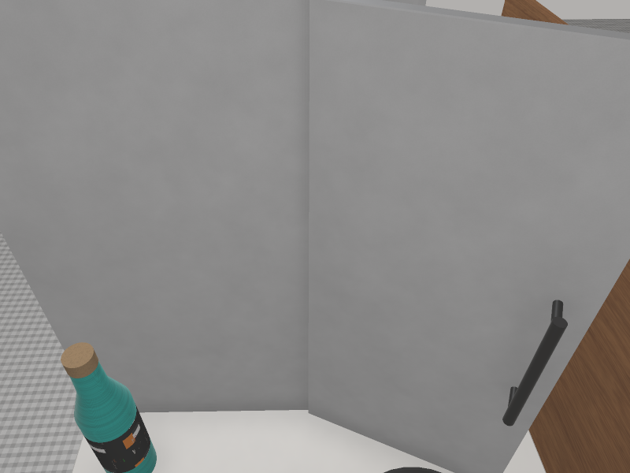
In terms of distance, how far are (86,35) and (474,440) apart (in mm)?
551

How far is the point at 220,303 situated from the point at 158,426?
0.814 feet

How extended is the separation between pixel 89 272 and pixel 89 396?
12.5 cm

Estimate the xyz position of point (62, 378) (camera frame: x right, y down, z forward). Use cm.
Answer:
(-90.7, 51.1, 177.2)

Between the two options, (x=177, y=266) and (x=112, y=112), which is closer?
(x=112, y=112)

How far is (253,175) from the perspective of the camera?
0.431 m

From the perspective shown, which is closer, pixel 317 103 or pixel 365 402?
pixel 317 103

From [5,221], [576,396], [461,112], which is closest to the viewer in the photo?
[461,112]

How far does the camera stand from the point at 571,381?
0.784 metres

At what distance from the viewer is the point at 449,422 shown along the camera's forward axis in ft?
1.840

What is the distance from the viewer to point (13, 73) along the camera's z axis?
1.202 feet

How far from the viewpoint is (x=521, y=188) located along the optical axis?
0.352 m

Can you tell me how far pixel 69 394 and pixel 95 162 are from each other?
1.593 metres

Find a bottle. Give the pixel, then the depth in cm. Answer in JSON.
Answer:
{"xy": [108, 415], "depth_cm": 51.5}

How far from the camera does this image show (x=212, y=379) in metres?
0.634

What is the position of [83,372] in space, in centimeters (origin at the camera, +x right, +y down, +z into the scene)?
(-22.3, 13.1, 47.6)

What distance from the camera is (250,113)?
39.2cm

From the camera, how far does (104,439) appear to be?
20.82 inches
